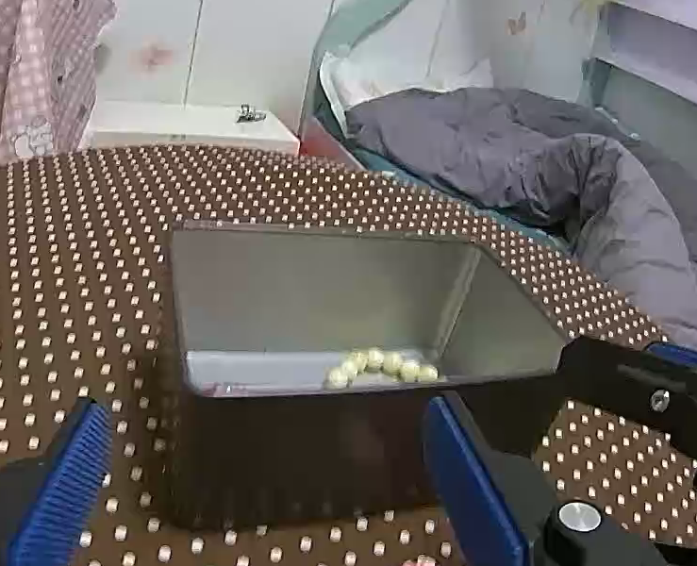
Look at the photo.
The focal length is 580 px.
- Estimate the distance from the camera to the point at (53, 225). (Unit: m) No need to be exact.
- About 0.31 m from the camera.
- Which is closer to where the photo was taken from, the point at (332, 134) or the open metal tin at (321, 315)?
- It's the open metal tin at (321, 315).
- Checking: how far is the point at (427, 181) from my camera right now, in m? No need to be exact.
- Depth: 1.34 m.
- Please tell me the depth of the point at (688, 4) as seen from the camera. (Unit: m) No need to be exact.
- About 1.60 m.
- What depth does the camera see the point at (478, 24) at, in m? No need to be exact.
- That's 1.81 m.
